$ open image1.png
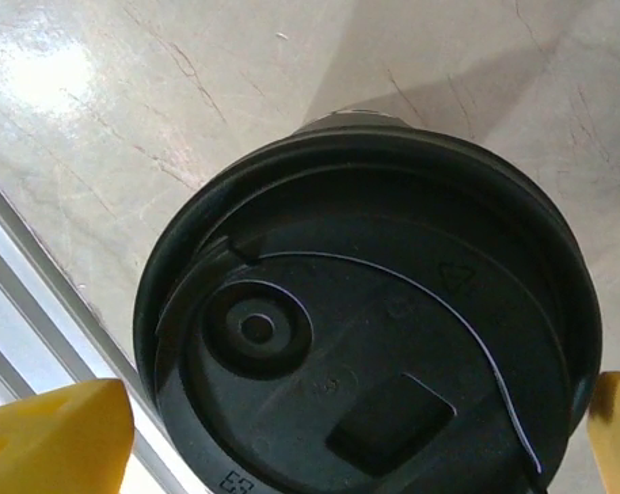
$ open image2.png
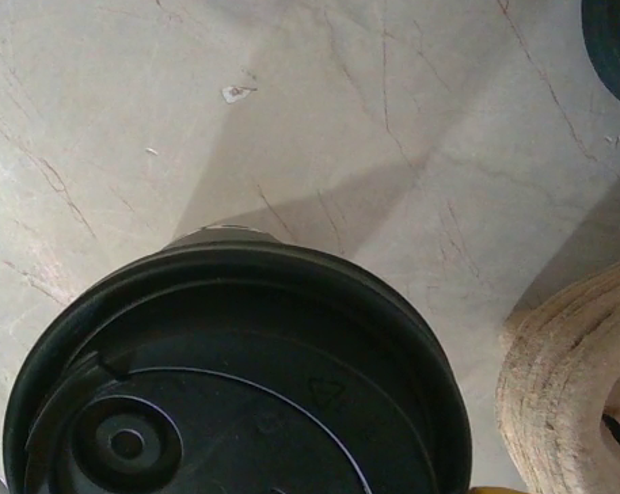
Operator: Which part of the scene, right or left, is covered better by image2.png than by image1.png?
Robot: Right.
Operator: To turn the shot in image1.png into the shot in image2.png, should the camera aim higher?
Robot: Yes.
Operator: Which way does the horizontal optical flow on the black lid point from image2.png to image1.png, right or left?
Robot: Right.
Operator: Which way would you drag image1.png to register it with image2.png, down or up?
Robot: Down.
